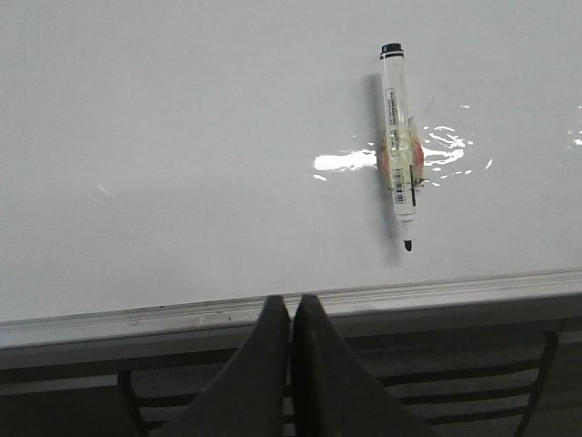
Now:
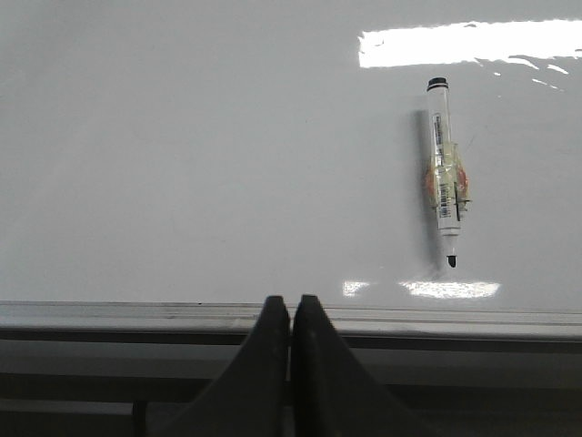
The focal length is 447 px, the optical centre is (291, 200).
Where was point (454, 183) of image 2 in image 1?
[409, 167]
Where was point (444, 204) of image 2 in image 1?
[399, 190]
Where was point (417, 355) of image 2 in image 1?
[377, 325]
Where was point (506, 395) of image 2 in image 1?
[459, 334]
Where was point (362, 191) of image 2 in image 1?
[315, 174]
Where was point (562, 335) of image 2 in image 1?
[510, 299]
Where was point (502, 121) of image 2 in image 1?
[461, 80]
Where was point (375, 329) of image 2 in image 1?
[336, 312]
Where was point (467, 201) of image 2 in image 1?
[423, 180]
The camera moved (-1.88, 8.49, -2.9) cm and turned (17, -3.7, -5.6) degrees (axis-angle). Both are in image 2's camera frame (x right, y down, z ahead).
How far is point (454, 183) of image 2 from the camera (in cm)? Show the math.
In image 1: (409, 167)
Lens distortion: small
Without the rotation = (409, 167) rotated by (-17, 3.7, 5.6) degrees = (440, 316)
Parallax in y = 316 − 183 = 133 px
Pixels from centre = 316 − 200 = 116 px
Depth = (focal length × move down − pixels from centre × move ahead) ÷ parallax = (447 × 8.49 − 116 × (-2.9)) ÷ 133 = (3795.03 − (-336.4)) ÷ 133 = 4131.43 ÷ 133 = 31.1 cm
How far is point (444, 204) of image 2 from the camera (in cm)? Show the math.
In image 1: (399, 190)
Lens distortion: small
Without the rotation = (399, 190) rotated by (-17, 3.7, 5.6) degrees = (429, 340)
Parallax in y = 340 − 204 = 136 px
Pixels from centre = 340 − 200 = 140 px
Depth = (focal length × move down − pixels from centre × move ahead) ÷ parallax = (447 × 8.49 − 140 × (-2.9)) ÷ 136 = (3795.03 − (-406)) ÷ 136 = 4201.03 ÷ 136 = 30.9 cm
